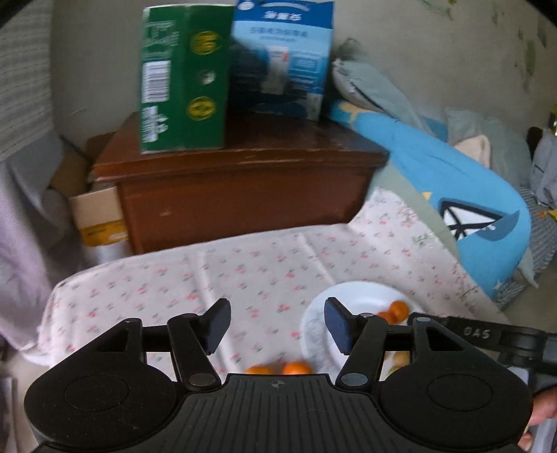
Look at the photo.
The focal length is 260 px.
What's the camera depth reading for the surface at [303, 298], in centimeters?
37.6 cm
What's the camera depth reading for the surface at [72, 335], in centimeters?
25.6 cm
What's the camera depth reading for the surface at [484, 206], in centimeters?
28.5 cm
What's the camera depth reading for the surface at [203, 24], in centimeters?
21.8 cm
